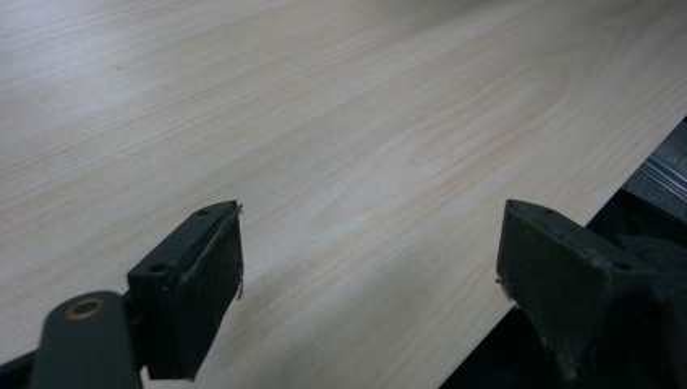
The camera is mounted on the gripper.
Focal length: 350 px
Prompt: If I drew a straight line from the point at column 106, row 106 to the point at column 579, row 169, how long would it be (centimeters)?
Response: I'd say 21.1 cm.

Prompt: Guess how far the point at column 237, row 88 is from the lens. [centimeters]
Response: It's 16.2 cm away.

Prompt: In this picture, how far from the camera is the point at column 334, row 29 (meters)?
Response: Around 0.193 m.

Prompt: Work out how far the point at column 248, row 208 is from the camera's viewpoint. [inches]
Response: It's 5.1 in away.

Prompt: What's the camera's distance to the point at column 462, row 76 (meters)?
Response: About 0.185 m.

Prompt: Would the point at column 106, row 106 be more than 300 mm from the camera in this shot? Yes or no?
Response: No

